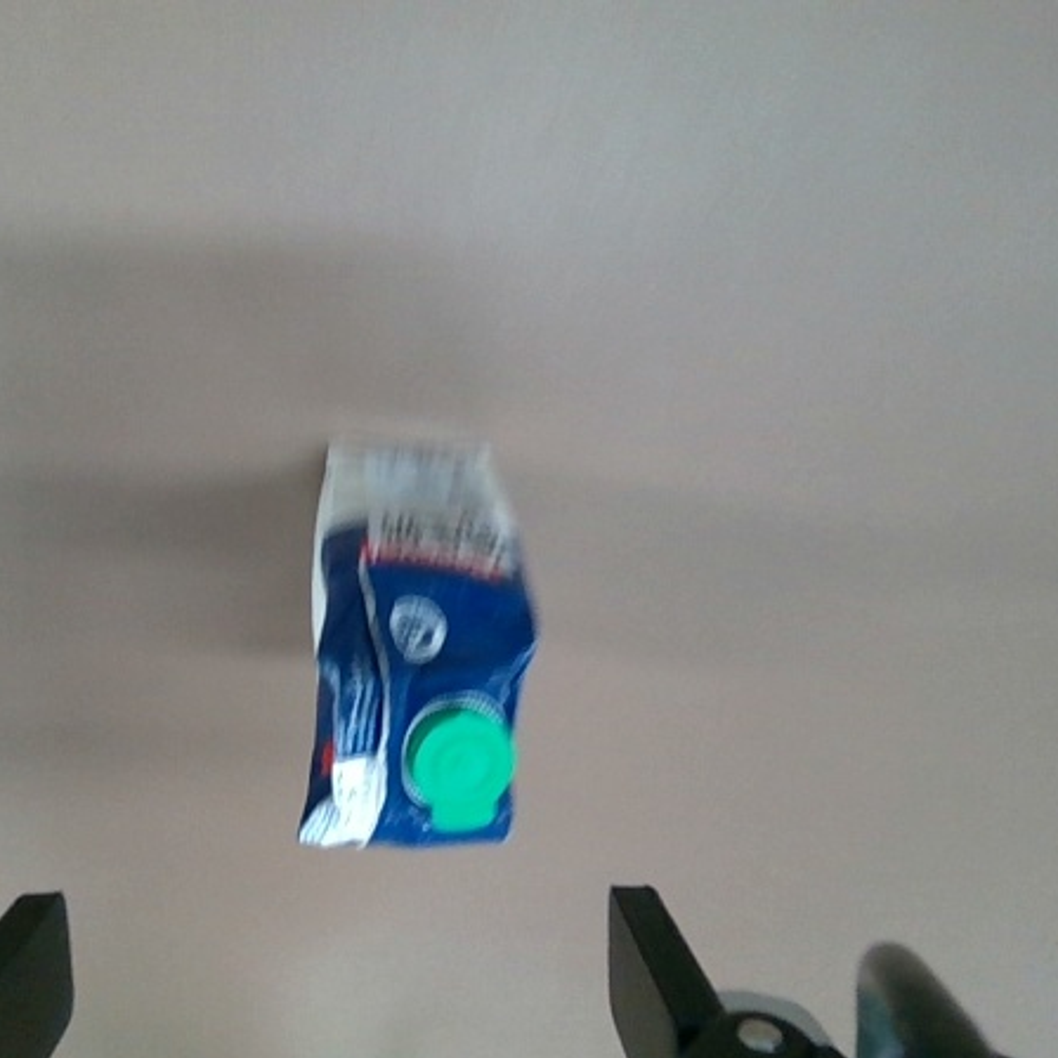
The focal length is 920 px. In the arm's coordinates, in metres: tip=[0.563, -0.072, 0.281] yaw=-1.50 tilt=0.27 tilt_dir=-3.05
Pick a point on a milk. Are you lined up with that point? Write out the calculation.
Milk: at (419, 686)
Where the gripper would land: (354, 656)
Error right in the picture ≈ 0.018 m
Error up in the picture ≈ -0.007 m
Picture right, in the arm's axes = (cos(yaw), sin(yaw)) = (cos(-1.50), sin(-1.50)) = (0.071, -0.997)
Picture up, in the arm's axes = (-sin(yaw), cos(yaw)) = (0.997, 0.071)
Move = error right * picture right + error up * picture up = 0.018 * (0.071, -0.997) + (-0.007) * (0.997, 0.071) = (-0.006, -0.018) m
Target = tip + move = (0.563, -0.072) + (-0.006, -0.018) = (0.557, -0.090) m
Length of the move = sqrt((-0.006)^2 + (-0.018)^2) = 0.019 m
Lined up (within 0.02 m)? 0.019 < 0.02, so yes
